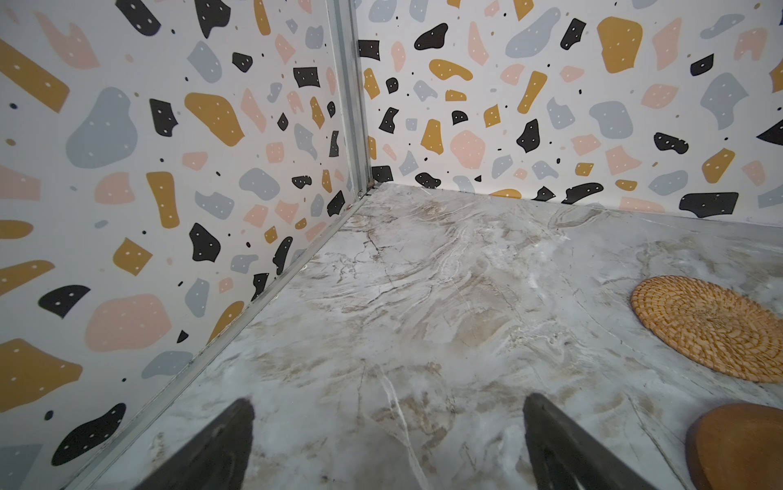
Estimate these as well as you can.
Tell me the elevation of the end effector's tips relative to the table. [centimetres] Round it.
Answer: I'd estimate 11 cm.
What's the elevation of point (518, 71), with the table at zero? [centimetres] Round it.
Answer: It's 16 cm up.
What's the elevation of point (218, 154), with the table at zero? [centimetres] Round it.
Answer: Its height is 13 cm.
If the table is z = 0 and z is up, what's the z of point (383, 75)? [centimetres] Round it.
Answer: It's 16 cm up.
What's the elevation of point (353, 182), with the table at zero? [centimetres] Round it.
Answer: It's 0 cm up.
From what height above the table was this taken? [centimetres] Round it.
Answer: It's 21 cm up.
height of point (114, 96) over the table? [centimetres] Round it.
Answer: Its height is 19 cm.
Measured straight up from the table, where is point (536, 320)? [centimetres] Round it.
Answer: Its height is 0 cm.
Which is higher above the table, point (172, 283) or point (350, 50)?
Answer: It's point (350, 50).
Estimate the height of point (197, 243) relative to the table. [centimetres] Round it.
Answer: Its height is 6 cm.
